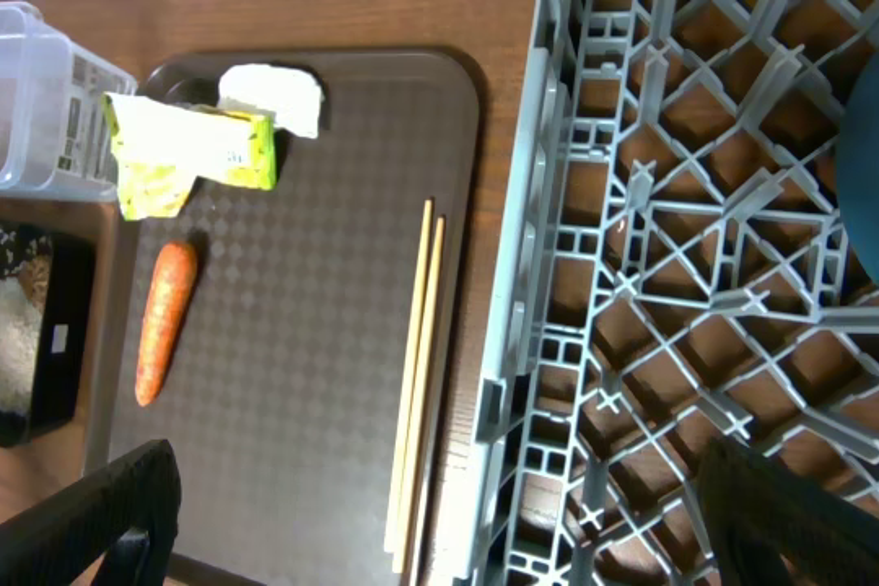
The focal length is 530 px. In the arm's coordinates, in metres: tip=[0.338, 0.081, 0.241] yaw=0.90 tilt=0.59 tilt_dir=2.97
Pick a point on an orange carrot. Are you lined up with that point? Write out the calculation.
Orange carrot: at (176, 261)
Spot straight below the gripper: (566, 378)
Gap right in the image ≈ -0.285 m
Gap up in the image ≈ 0.080 m
Image right, in the arm's axes = (cos(yaw), sin(yaw)) = (cos(0.90), sin(0.90)) = (0.622, 0.783)
Image up, in the arm's axes = (-sin(yaw), cos(yaw)) = (-0.783, 0.622)
Move = gap right × image right + gap up × image up = -0.285 × (0.622, 0.783) + 0.080 × (-0.783, 0.622) = (-0.240, -0.173) m
Goal = tip + move = (0.338, 0.081) + (-0.240, -0.173) = (0.098, -0.092) m
Length of the move = √((-0.240)² + (-0.173)²) = 0.296 m
Lined up (within 0.02 m)? 0.296 ≥ 0.02, so no
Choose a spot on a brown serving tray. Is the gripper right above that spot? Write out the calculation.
Brown serving tray: at (274, 412)
Spot straight below the gripper: (566, 378)
Gap right in the image ≈ -0.214 m
Gap up in the image ≈ -0.032 m
Image right, in the arm's axes = (cos(yaw), sin(yaw)) = (cos(0.90), sin(0.90)) = (0.622, 0.783)
Image up, in the arm's axes = (-sin(yaw), cos(yaw)) = (-0.783, 0.622)
Move = gap right × image right + gap up × image up = -0.214 × (0.622, 0.783) + (-0.032) × (-0.783, 0.622) = (-0.108, -0.187) m
Goal = tip + move = (0.338, 0.081) + (-0.108, -0.187) = (0.230, -0.106) m
Length of the move = √((-0.108)² + (-0.187)²) = 0.216 m
Lined up (within 0.02 m)? 0.216 ≥ 0.02, so no
